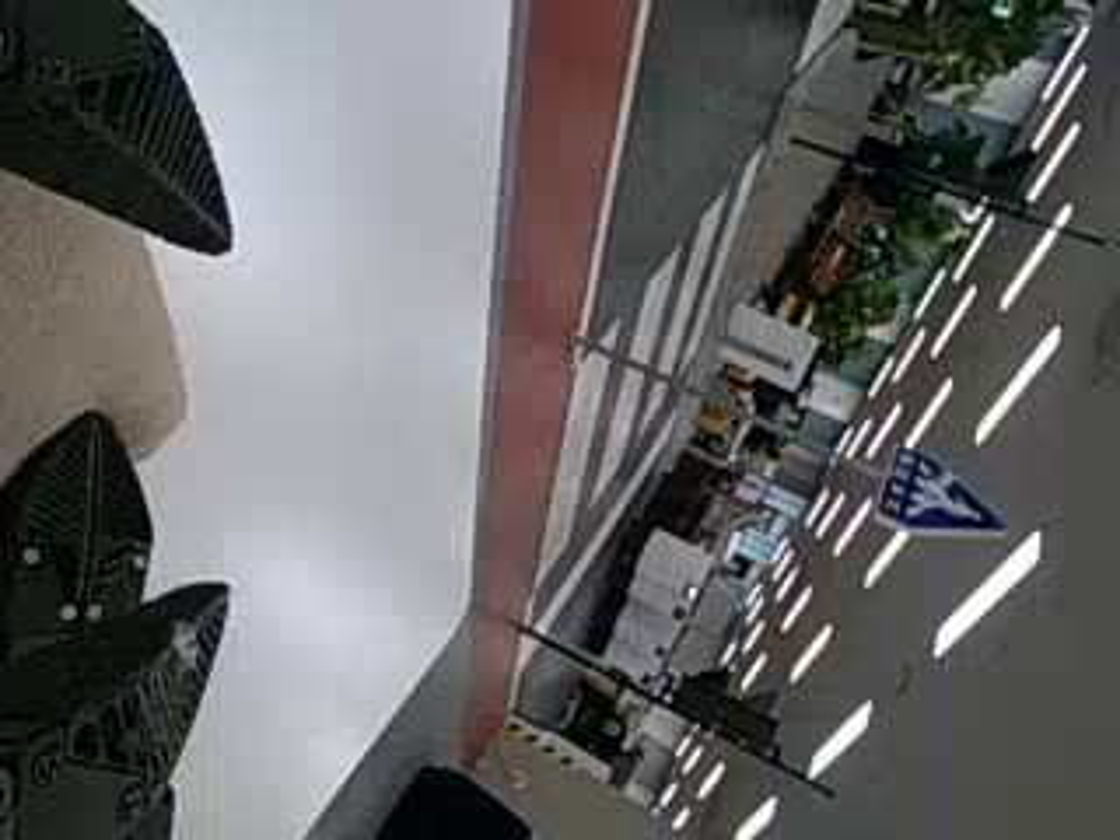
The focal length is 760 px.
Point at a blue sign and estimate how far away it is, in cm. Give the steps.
Position in the image: (939, 491)
Edge pixels: (885, 478), (1001, 527)
Span in pixels = √((1001 − 885)² + (527 − 478)²) = 126 px
Actual span ≈ 49.0 cm
Distance from the camera = focal length × actual span / span in pixels = 760 × 49.0 / 126 = 295.6 cm
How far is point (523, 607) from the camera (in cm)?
530.1
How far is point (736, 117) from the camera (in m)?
4.741
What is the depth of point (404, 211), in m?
0.440
